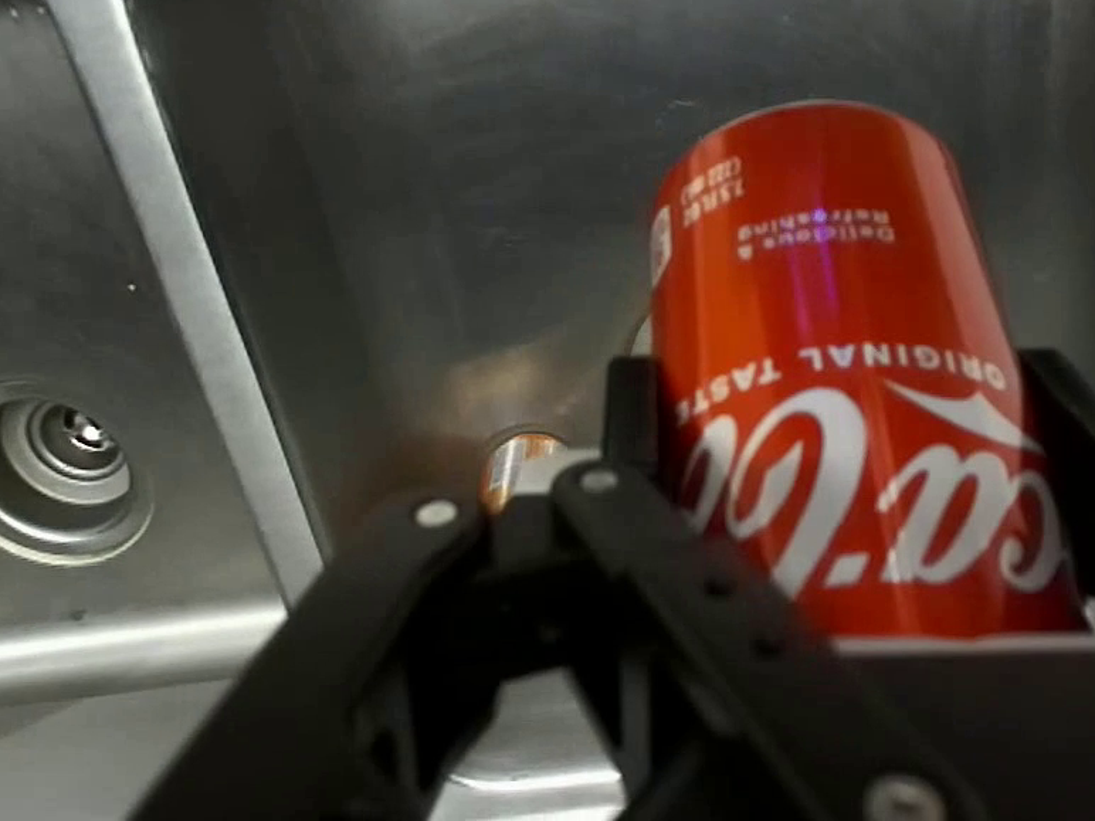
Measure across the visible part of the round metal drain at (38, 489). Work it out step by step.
Real size ≈ 9.3 cm
Opposite edges: (9, 549), (80, 407)
Apparent size = √((80 − 9)² + (549 − 407)²) = 159 px
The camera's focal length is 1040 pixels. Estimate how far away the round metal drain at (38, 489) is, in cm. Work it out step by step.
Distance = focal length × real size / apparent size = 1040 × 9.3 / 159 = 60.8 cm
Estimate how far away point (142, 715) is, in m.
0.56
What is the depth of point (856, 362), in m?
0.13
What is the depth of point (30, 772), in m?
0.55
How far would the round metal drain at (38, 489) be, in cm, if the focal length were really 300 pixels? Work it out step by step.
Distance = focal length × real size / apparent size = 300 × 9.3 / 159 = 17.5 cm
